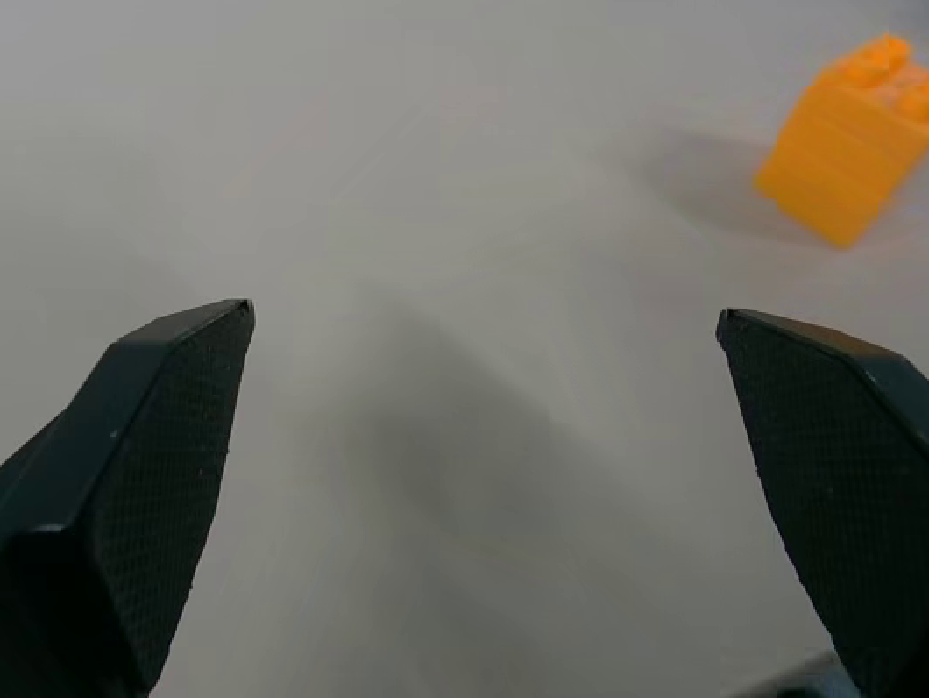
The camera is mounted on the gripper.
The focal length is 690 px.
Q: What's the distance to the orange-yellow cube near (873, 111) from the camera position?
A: 170 millimetres
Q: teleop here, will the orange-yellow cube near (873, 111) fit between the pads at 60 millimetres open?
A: yes
